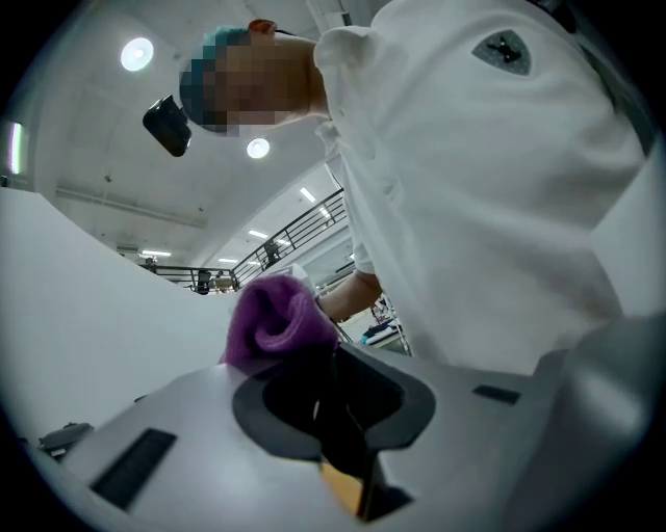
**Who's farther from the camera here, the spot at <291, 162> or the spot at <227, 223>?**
The spot at <227, 223>

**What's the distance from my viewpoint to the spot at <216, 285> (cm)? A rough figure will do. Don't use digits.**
Four hundred ten centimetres

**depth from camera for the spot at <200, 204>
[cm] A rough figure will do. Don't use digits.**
Four hundred fourteen centimetres

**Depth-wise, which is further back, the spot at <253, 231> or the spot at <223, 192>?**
The spot at <253, 231>

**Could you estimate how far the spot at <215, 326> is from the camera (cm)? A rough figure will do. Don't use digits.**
Two hundred nine centimetres

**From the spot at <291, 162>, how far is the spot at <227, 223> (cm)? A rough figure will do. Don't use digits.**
Three hundred twenty centimetres

